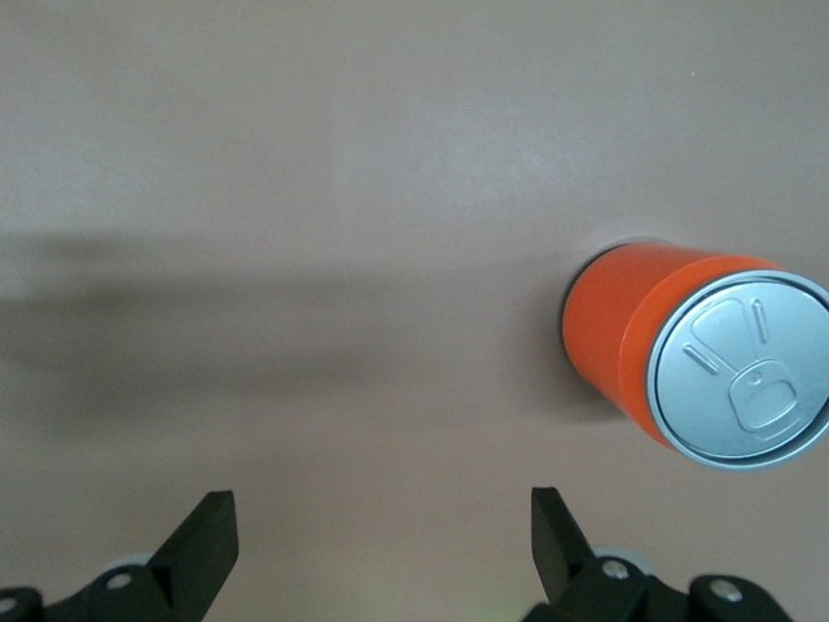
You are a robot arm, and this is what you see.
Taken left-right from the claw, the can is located 23.6 centimetres right.
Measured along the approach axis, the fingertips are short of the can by 22.5 centimetres.
